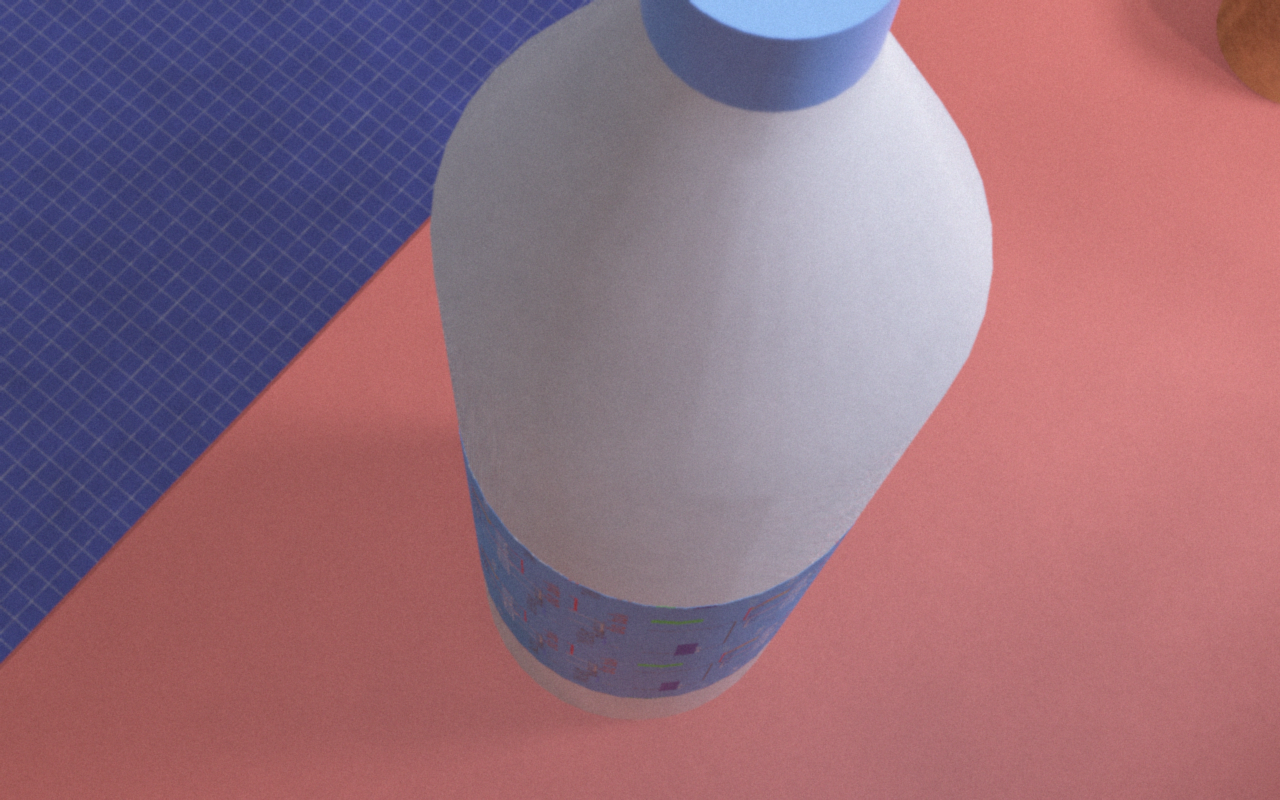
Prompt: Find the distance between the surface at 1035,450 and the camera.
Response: about 48.8 cm

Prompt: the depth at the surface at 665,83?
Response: about 19.0 cm

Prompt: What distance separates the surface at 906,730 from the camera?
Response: about 45.8 cm

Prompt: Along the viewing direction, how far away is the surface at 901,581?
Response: about 47.2 cm

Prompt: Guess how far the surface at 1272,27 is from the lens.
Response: about 50.8 cm

